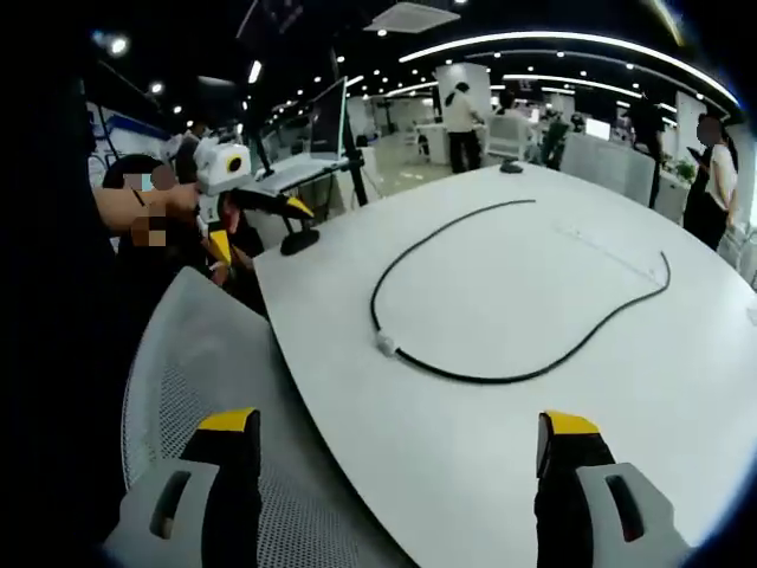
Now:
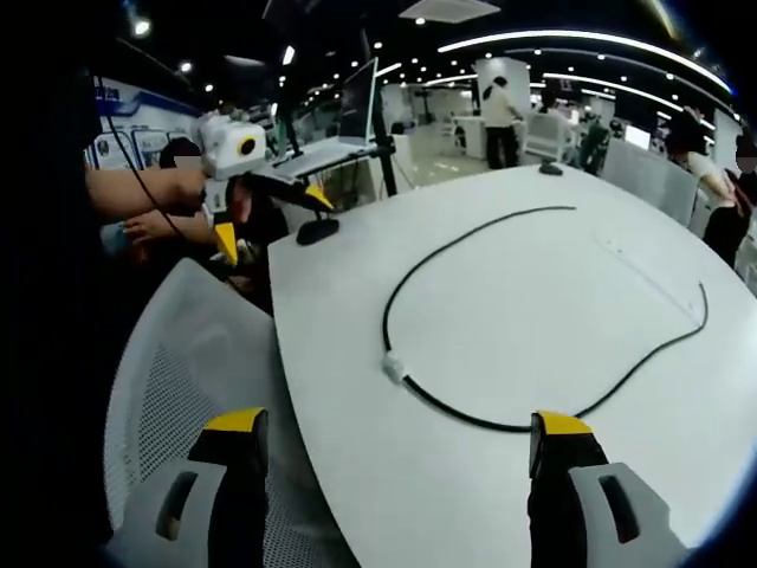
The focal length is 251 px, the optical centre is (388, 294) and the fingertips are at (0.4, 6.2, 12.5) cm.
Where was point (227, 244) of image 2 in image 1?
[222, 248]
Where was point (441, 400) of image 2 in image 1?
[431, 365]
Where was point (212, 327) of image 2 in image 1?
[216, 329]
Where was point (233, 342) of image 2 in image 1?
[237, 342]
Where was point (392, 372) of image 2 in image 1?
[384, 347]
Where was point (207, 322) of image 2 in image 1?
[212, 324]
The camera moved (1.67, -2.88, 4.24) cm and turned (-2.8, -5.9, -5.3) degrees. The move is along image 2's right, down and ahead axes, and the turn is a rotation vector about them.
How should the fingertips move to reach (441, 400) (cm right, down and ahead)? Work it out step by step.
Same point in image 1: (431, 365)
Lens distortion: too large to triangulate
Depth by eye ≈ 22.3 cm
Right of the camera ≈ 5.1 cm
Down from the camera ≈ 10.2 cm
Offset = (right, down, depth) − fingertips = (5.1, 10.2, 22.3) − (0.4, 6.2, 12.5) = (4.7, 4.0, 9.8) cm
Between the fingers? no
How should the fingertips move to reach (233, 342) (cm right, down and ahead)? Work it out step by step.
Same point in image 1: (237, 342)
Lens distortion: large, but it has little effect on this depth
Without the rotation = (237, 342) rotated by (2.8, 5.9, 5.3) degrees = (268, 315)
Parallax in x = 268 − 233 = 35 px
Pixels from centre = 268 − 388 = -120 px
Depth = (focal length × move right − pixels from centre × move ahead) ÷ parallax = (251 × 1.67 − (-120) × 4.24) ÷ 35 = (419.17 − (-508.8)) ÷ 35 = 927.97 ÷ 35 = 26.5 cm
Right of the camera ≈ -19.3 cm
Down from the camera ≈ 6.0 cm
Offset = (right, down, depth) − fingertips = (-19.3, 6.0, 26.5) − (0.4, 6.2, 12.5) = (-19.7, -0.2, 14.0) cm
Between the fingers? no
